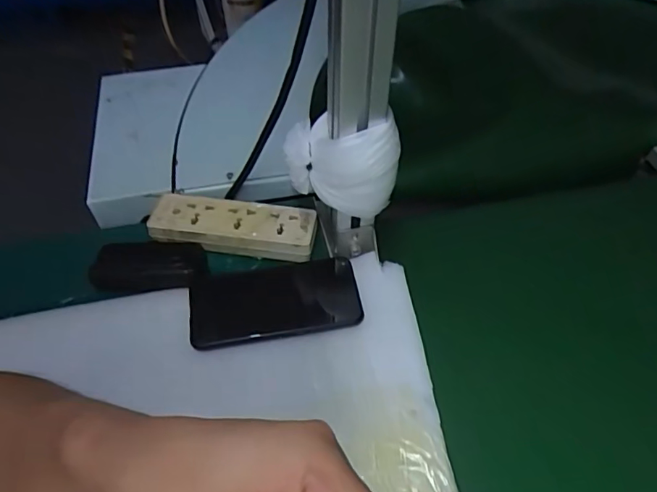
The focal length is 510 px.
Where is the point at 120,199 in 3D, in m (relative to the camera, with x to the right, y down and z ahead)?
(-0.225, -0.051, 0.546)

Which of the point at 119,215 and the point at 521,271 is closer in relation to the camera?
the point at 119,215

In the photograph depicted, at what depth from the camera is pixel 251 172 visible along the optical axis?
559mm

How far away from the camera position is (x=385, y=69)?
1.195 ft

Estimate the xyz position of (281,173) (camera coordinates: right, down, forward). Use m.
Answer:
(-0.053, -0.082, 0.570)

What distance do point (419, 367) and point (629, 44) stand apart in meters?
0.82

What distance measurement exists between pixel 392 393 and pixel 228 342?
0.15m

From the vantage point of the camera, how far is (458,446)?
0.71m

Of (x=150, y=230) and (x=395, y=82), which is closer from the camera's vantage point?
(x=150, y=230)

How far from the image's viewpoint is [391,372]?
0.44m

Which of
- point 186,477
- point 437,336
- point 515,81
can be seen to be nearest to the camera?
point 186,477

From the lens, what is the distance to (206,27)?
2.51 metres

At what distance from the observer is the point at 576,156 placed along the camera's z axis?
678 mm

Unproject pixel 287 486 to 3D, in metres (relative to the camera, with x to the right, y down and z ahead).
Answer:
(-0.015, 0.088, 0.184)

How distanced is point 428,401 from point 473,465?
1.132 feet

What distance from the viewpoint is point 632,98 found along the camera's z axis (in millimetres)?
754

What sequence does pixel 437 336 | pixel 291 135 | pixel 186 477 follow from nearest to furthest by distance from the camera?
pixel 186 477 < pixel 291 135 < pixel 437 336

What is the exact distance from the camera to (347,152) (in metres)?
0.41

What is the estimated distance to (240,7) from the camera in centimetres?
210.3

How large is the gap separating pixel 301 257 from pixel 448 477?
241mm

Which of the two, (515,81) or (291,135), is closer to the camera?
(291,135)

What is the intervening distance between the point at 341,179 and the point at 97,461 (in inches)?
10.94

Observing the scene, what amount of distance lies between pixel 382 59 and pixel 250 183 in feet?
0.84
